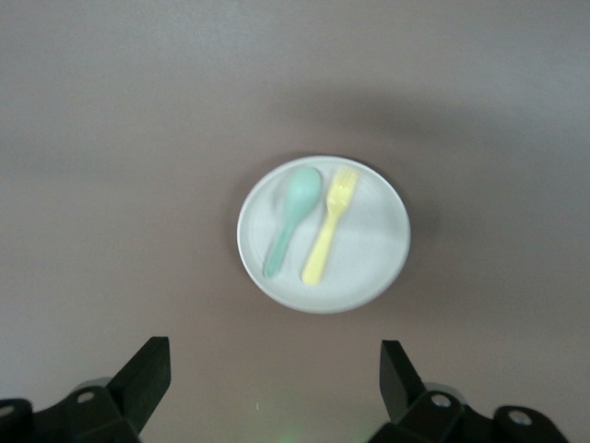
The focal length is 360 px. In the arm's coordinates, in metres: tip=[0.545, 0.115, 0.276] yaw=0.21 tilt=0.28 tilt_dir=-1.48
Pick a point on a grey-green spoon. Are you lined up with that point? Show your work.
Grey-green spoon: pixel (304, 186)
Spot straight below the gripper: (295, 198)
Offset right in the picture ~ 0.010 m
Offset up in the picture ~ 0.013 m
Picture right, in the arm's axes = (cos(yaw), sin(yaw)) = (cos(0.21), sin(0.21)) = (0.978, 0.208)
Picture up, in the arm's axes = (-sin(yaw), cos(yaw)) = (-0.208, 0.978)
Move = offset right * picture right + offset up * picture up = 0.010 * (0.978, 0.208) + 0.013 * (-0.208, 0.978) = (0.007, 0.015) m
Target = tip + move = (0.545, 0.115) + (0.007, 0.015) = (0.552, 0.130) m
Length of the move = sqrt(0.007**2 + 0.015**2) = 0.017 m
Lined up (within 0.02 m)? 0.017 < 0.02, so yes
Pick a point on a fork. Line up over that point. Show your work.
Fork: pixel (341, 191)
Spot straight below the gripper: (295, 198)
Offset right in the picture ~ 0.053 m
Offset up in the picture ~ 0.003 m
Picture right, in the arm's axes = (cos(yaw), sin(yaw)) = (cos(0.21), sin(0.21)) = (0.978, 0.208)
Picture up, in the arm's axes = (-sin(yaw), cos(yaw)) = (-0.208, 0.978)
Move = offset right * picture right + offset up * picture up = 0.053 * (0.978, 0.208) + 0.003 * (-0.208, 0.978) = (0.051, 0.014) m
Target = tip + move = (0.545, 0.115) + (0.051, 0.014) = (0.596, 0.129) m
Length of the move = sqrt(0.051**2 + 0.014**2) = 0.053 m
Already lined up (within 0.02 m)? 0.053 >= 0.02, so no
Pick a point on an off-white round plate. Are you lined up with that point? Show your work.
Off-white round plate: pixel (367, 257)
Spot straight below the gripper: (295, 198)
Offset right in the picture ~ 0.087 m
Offset up in the picture ~ -0.086 m
Picture right, in the arm's axes = (cos(yaw), sin(yaw)) = (cos(0.21), sin(0.21)) = (0.978, 0.208)
Picture up, in the arm's axes = (-sin(yaw), cos(yaw)) = (-0.208, 0.978)
Move = offset right * picture right + offset up * picture up = 0.087 * (0.978, 0.208) + (-0.086) * (-0.208, 0.978) = (0.103, -0.066) m
Target = tip + move = (0.545, 0.115) + (0.103, -0.066) = (0.648, 0.049) m
Length of the move = sqrt(0.103**2 + (-0.066)**2) = 0.122 m
Lined up (within 0.02 m)? 0.122 >= 0.02, so no
